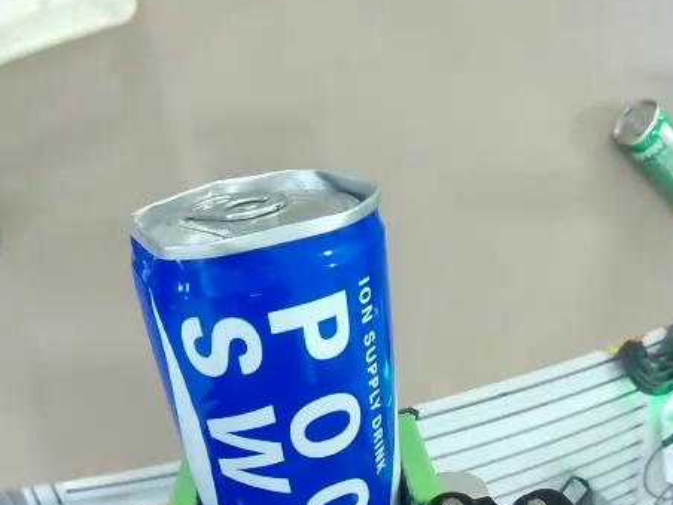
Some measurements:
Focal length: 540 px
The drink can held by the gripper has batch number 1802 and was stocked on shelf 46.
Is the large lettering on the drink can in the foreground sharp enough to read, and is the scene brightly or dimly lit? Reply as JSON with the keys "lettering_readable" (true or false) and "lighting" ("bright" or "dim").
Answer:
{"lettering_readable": true, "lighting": "bright"}
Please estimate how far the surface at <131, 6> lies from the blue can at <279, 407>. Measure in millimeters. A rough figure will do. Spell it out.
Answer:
Three hundred fifty-six millimetres.
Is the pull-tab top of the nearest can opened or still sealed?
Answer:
Still sealed
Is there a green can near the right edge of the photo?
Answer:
Yes, a green can is partly in view at the right edge.
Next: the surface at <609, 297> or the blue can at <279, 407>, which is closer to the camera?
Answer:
The blue can at <279, 407>.
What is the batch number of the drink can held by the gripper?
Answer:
The batch number of the held drink can is 1802.
